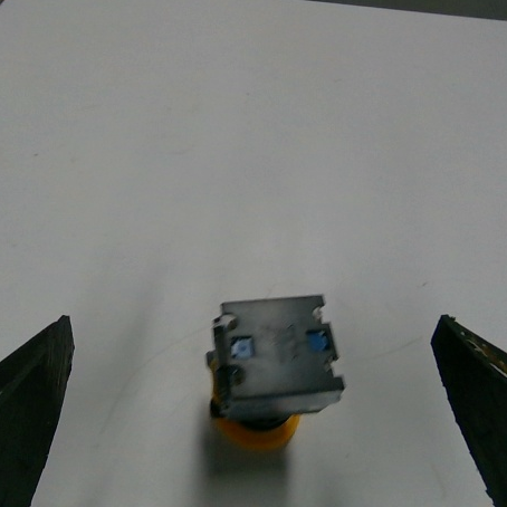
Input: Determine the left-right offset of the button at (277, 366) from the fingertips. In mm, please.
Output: right: 7
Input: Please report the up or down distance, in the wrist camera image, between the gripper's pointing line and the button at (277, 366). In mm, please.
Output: down: 17
